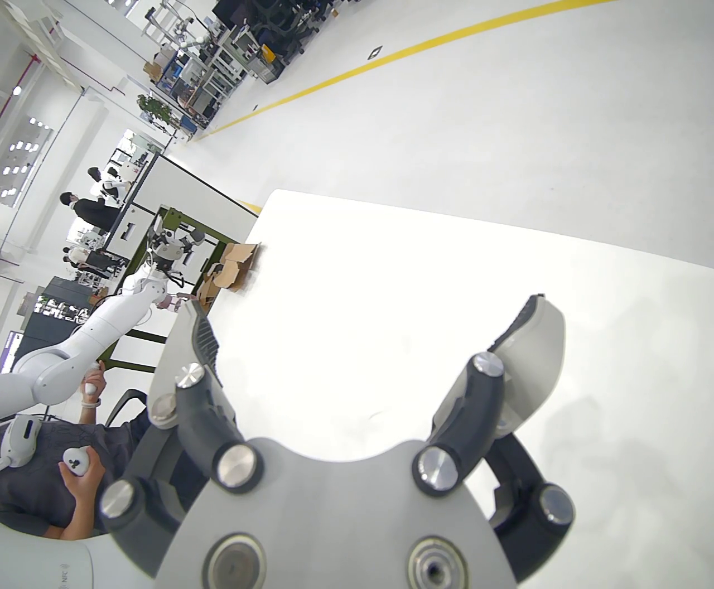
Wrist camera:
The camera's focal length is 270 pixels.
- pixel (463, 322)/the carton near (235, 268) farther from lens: The carton near (235, 268)
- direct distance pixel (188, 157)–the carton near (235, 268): 467.6 centimetres
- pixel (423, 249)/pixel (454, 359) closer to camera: Pixel (454, 359)
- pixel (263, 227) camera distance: 74.8 centimetres
